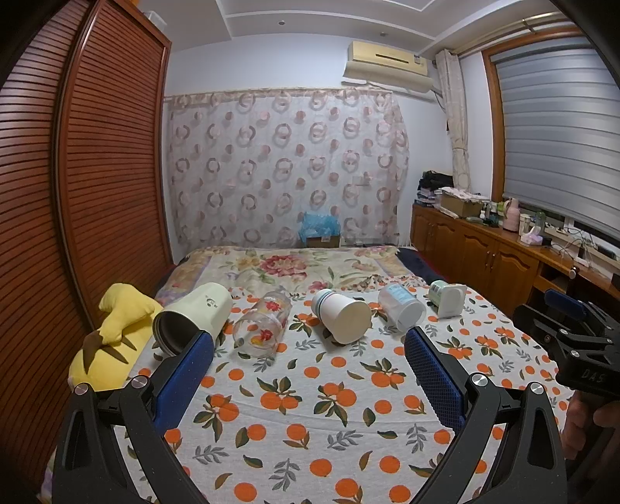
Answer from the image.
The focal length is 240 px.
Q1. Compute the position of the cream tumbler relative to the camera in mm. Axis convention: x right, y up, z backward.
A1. (-143, -71, -266)

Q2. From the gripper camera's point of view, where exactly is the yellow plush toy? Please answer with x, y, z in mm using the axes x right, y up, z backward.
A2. (-448, -178, -384)

